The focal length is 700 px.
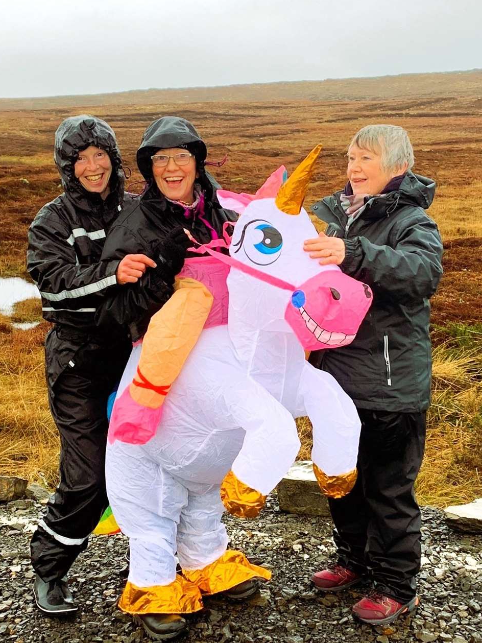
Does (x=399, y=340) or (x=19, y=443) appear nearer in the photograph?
(x=399, y=340)

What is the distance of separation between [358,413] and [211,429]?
0.74 m

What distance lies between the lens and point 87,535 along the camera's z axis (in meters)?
3.46

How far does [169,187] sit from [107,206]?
49cm

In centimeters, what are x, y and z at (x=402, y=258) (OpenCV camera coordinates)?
(67, -26, 288)

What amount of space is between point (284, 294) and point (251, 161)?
100ft

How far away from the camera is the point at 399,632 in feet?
11.0

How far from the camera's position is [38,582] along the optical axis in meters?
3.58

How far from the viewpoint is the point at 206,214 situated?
3130 millimetres

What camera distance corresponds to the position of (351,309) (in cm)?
247

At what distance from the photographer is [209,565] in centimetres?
352

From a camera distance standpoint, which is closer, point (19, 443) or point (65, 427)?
point (65, 427)

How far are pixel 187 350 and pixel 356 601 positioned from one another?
1.83m

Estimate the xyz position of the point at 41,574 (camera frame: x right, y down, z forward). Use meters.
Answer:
(-1.01, 1.28, 3.49)

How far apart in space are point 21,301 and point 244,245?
1022 centimetres

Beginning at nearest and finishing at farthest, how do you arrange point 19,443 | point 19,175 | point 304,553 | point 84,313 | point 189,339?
1. point 189,339
2. point 84,313
3. point 304,553
4. point 19,443
5. point 19,175

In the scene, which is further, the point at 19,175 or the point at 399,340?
the point at 19,175

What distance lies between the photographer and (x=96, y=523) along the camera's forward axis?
3472 millimetres

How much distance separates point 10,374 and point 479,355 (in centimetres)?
529

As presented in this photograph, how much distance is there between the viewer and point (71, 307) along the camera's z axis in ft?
10.2

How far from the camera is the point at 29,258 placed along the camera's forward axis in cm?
321

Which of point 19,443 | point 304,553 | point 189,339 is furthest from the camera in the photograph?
point 19,443

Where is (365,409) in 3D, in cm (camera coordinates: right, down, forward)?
(57, 40, 319)
